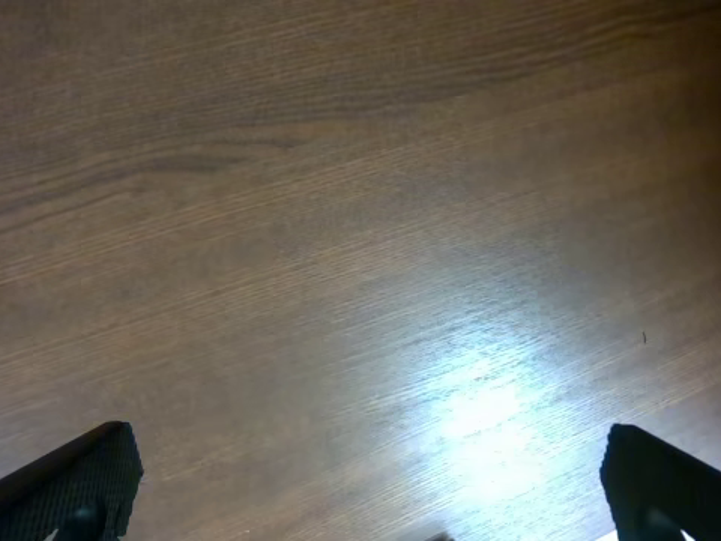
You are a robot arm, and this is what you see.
### Estimate the distance between the camera and pixel (179,409). Tell me briefly.
12.5in from the camera.

### How far does pixel (343,429) lie from the point of view of this shot? Tell me briefly.
Looks like 13.6in.

### Which lies at a shorter distance from the camera: pixel (588,444) or pixel (374,136)? Tell me briefly.
Pixel (374,136) sits closer.

### Give me the range from the camera to pixel (156,214). Tell me briefly.
I'd estimate 11.7in.

### How far is pixel (568,435) from where the picture was taken? Tell me briefly.
Close to 15.4in.

### Determine the distance from pixel (179,409) to pixel (170,62). Tell me briefly.
My estimate is 8.5in.

